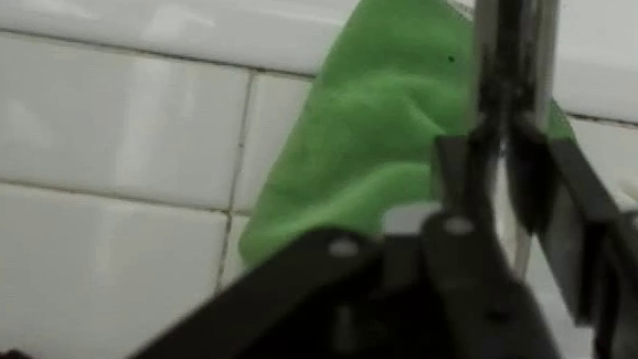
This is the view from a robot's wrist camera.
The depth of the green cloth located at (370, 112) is 0.29 m.
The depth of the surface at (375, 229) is 0.28 m.
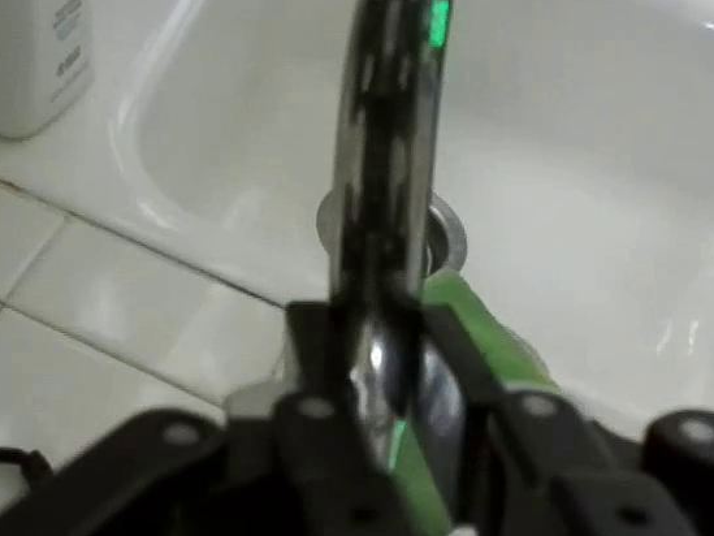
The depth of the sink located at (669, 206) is 0.78 m.
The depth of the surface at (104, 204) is 0.42 m.
